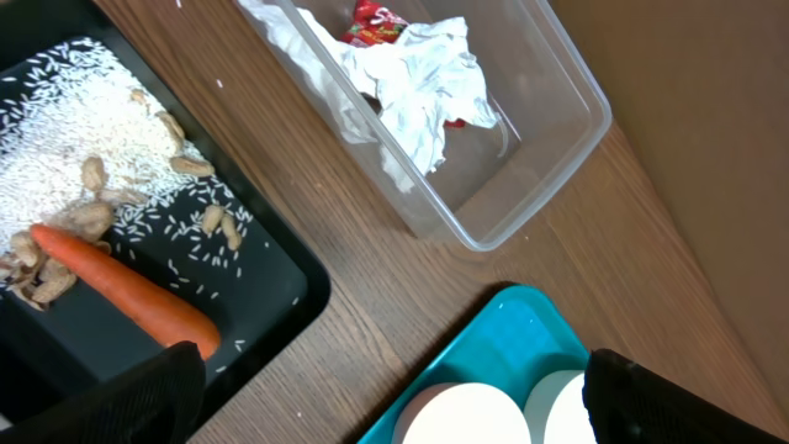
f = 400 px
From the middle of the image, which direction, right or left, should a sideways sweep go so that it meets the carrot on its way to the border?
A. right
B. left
B
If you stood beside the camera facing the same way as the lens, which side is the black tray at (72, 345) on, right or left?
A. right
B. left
B
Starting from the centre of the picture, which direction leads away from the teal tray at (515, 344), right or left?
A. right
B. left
B
